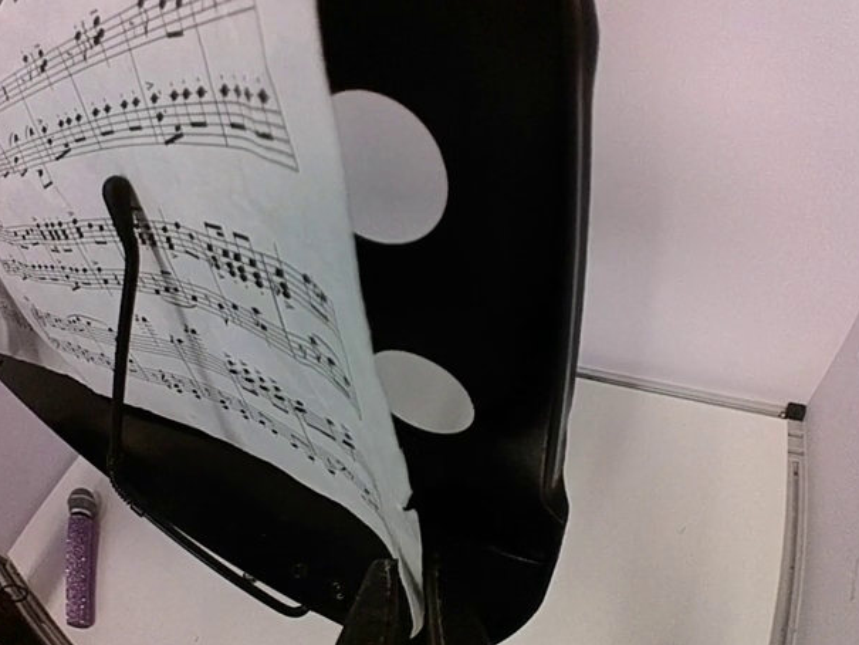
(1) To centre the sheet-music page located at (183, 202) in the frame, would a left or right pan of the camera help?
Solution: left
(2) In the picture, is moving to the sheet-music page located at (183, 202) from the centre a move towards or away from the left edge?
Solution: towards
